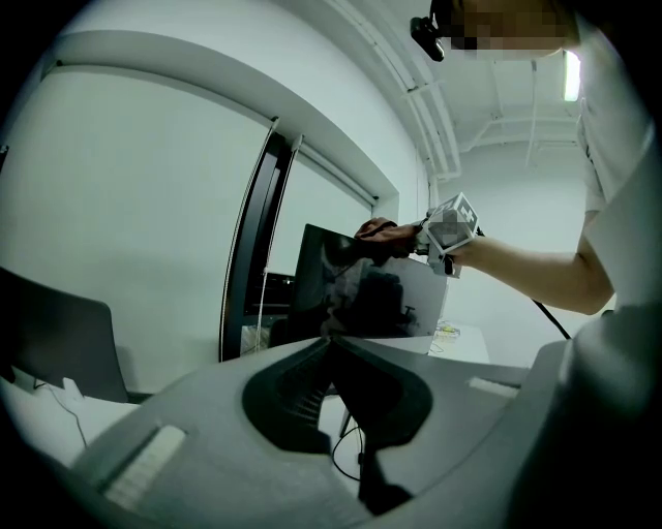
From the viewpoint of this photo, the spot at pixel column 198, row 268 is 40 cm away.
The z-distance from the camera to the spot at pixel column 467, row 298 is 153 cm.
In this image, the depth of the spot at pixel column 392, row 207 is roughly 103 cm.
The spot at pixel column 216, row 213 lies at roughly 43 cm from the camera.
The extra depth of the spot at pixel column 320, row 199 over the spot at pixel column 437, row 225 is 55 cm.
